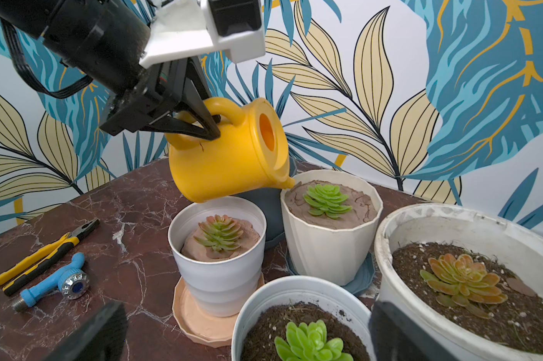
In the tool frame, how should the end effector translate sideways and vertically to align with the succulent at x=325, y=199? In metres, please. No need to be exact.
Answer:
right: 0.11 metres, then down: 0.11 metres
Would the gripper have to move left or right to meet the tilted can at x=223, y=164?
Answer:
left
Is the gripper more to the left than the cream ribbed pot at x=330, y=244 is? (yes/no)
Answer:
yes
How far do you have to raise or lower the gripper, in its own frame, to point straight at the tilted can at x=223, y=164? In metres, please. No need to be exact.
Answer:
down: 0.03 metres
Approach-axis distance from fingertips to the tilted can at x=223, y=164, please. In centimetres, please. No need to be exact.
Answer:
~19 centimetres
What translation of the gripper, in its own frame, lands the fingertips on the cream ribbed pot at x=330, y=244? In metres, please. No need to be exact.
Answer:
right: 0.10 metres, then down: 0.13 metres, then forward: 0.19 metres
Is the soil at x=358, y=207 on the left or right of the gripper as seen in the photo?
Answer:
right
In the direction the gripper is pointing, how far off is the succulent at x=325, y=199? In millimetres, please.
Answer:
~246 millimetres
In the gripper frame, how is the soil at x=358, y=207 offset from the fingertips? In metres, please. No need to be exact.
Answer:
right: 0.16 metres, then down: 0.13 metres, then forward: 0.25 metres
